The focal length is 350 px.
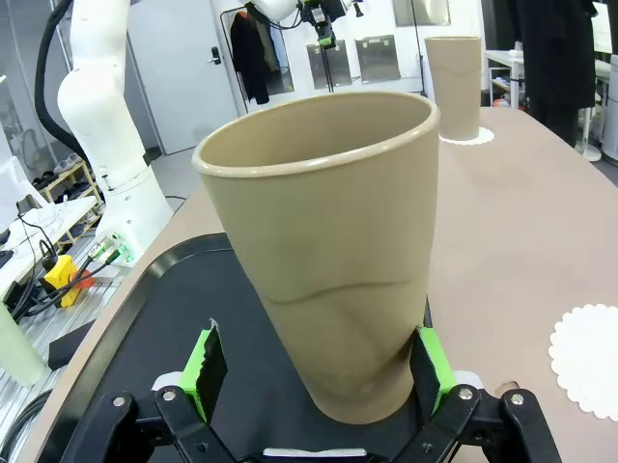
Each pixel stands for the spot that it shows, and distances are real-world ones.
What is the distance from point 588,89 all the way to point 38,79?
2205 millimetres

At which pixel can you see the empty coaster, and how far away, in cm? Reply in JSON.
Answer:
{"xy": [590, 358], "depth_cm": 16.8}

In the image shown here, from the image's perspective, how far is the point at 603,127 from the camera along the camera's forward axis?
2173 mm

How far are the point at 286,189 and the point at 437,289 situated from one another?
0.207 meters

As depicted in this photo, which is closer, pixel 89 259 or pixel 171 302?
pixel 171 302

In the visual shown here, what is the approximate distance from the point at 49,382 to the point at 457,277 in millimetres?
591

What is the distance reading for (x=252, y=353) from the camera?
0.234m

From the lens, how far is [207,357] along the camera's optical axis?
4.53 inches

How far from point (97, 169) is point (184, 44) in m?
3.575

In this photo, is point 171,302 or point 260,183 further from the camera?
point 171,302

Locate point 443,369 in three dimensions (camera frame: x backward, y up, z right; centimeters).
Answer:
(-10.2, -4.2, 4.2)

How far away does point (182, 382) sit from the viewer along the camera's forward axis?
100 millimetres

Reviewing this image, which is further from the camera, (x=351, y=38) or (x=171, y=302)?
(x=351, y=38)

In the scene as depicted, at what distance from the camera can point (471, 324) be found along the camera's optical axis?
0.222 meters

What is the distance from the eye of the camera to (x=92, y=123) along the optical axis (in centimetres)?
46.2

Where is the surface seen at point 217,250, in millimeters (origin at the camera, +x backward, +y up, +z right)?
(-352, -10, -99)

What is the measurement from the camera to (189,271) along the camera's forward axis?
33.1 centimetres

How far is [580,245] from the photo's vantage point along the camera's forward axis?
0.831 feet
